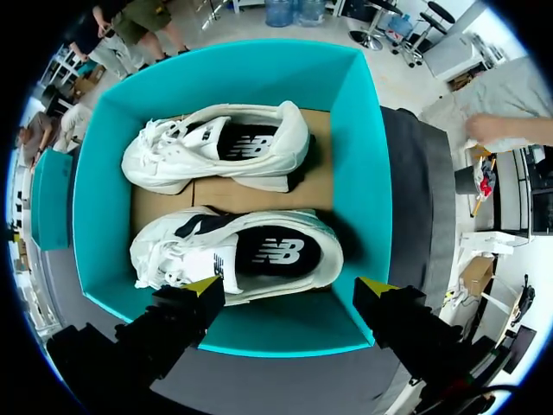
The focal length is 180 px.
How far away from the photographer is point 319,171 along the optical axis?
0.840 ft

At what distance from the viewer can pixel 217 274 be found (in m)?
0.15

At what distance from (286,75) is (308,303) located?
0.28 metres

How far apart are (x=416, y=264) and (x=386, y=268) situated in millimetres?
225

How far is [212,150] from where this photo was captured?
15.4 cm

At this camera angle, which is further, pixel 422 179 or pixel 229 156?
pixel 422 179

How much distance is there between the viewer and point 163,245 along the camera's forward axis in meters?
0.16

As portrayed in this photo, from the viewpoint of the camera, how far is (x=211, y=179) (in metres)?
0.25

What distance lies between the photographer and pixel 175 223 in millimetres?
190

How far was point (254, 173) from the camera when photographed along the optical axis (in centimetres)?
18.7

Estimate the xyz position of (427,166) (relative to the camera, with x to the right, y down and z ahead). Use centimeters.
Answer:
(26.7, -9.1, 27.3)

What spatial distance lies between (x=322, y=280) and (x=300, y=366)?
0.846 feet

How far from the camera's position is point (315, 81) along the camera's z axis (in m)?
0.18

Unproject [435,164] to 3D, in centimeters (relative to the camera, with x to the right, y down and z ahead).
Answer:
(30.1, -10.0, 27.7)

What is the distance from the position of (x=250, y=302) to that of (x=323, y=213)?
0.512ft

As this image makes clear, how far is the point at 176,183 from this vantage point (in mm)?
217

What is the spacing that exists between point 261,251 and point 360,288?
128 millimetres

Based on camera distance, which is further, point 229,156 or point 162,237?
point 229,156

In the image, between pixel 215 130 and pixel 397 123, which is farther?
pixel 397 123

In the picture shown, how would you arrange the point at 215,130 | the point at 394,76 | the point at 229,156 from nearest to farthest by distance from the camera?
the point at 215,130, the point at 229,156, the point at 394,76

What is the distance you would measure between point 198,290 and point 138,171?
0.688 feet

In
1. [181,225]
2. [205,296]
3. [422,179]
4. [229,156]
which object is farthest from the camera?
[422,179]

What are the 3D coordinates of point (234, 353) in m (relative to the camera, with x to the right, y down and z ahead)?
(-0.047, 0.118, 0.114)
